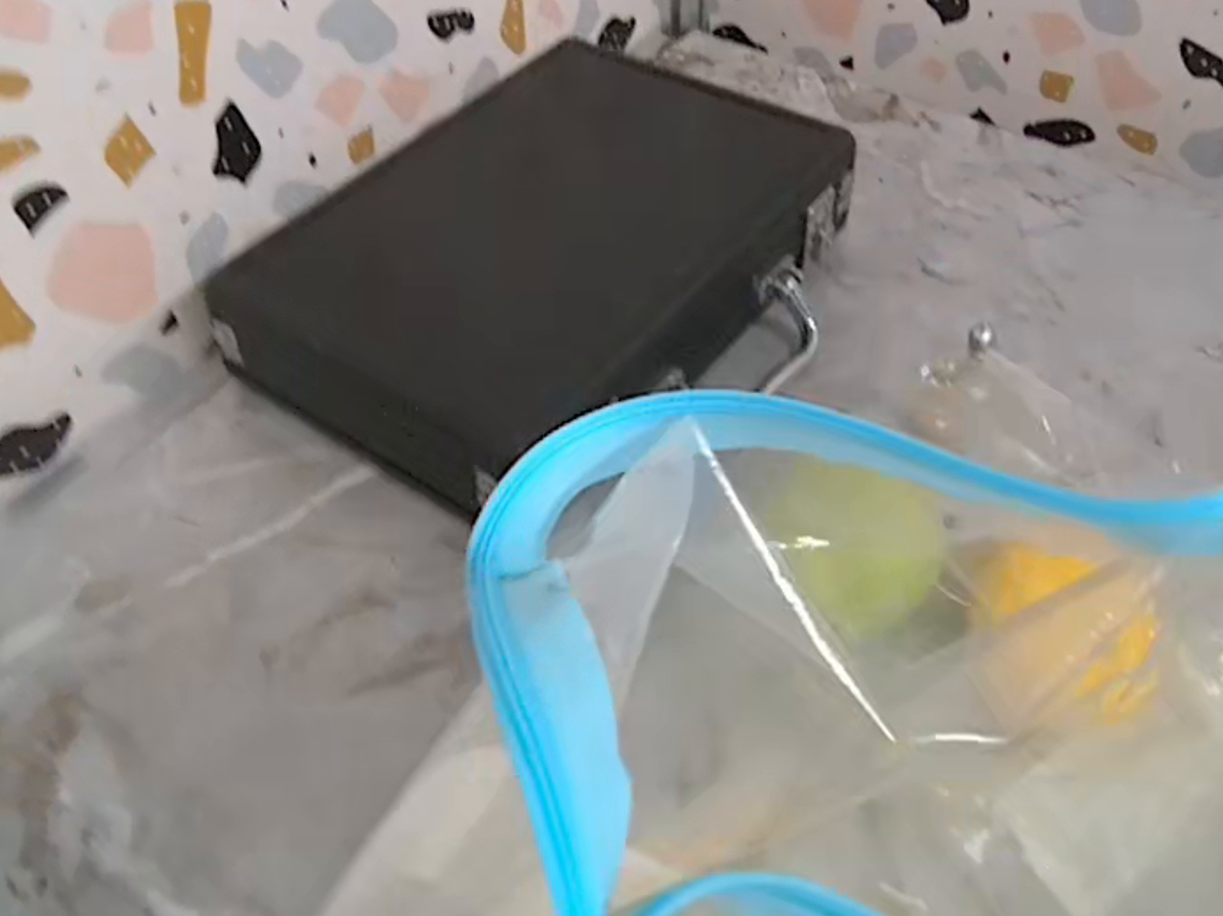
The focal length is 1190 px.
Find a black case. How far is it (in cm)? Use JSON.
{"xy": [548, 261], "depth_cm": 56.9}
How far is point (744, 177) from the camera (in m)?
0.62
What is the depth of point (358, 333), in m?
0.53
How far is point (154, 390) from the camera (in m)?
0.63
